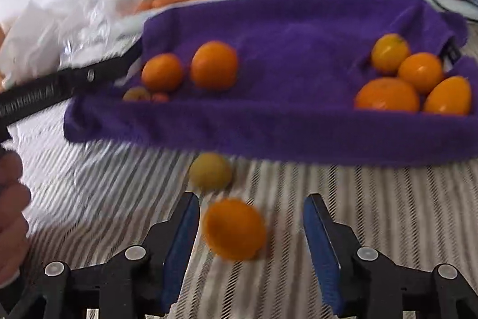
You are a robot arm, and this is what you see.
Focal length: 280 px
depth of the purple towel at column 290, row 119
From the viewpoint of this photo, the purple towel at column 290, row 119 is 0.16 m away.

Planning a pinch grasp on the yellow-green fruit at column 210, row 171: how wide is it?
The width across the yellow-green fruit at column 210, row 171 works out to 0.03 m.

Which of these is closer to the viewer: the loose orange at column 234, row 228 or the yellow-green fruit at column 210, row 171?
In this photo, of the loose orange at column 234, row 228 and the yellow-green fruit at column 210, row 171, the one closer to the camera is the loose orange.

